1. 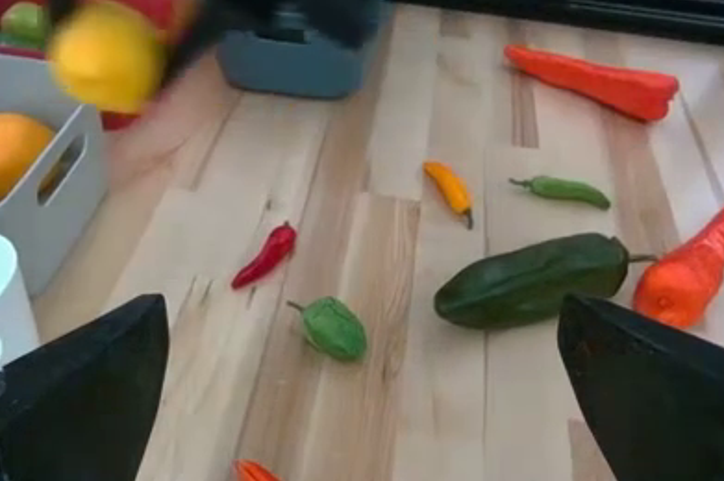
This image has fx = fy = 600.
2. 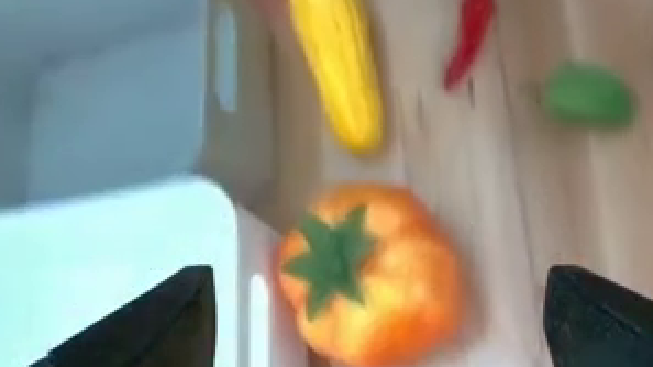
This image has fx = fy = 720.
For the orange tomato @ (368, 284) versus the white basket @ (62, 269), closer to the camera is the orange tomato.
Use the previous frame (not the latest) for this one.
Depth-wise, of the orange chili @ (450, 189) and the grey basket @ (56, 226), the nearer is the grey basket.
